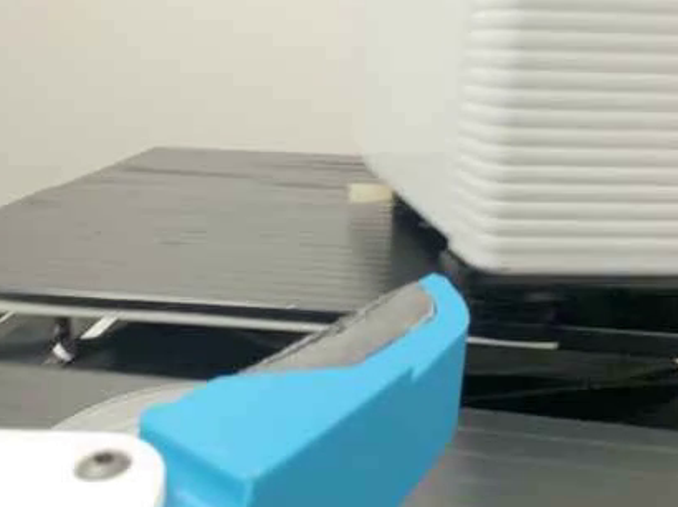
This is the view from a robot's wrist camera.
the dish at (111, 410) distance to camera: 27.7 cm
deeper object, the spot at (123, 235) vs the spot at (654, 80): the spot at (123, 235)
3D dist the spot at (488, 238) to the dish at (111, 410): 16.1 cm
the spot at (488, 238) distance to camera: 30.7 cm
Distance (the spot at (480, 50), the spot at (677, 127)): 8.3 cm
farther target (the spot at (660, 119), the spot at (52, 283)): the spot at (52, 283)
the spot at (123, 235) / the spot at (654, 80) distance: 35.9 cm
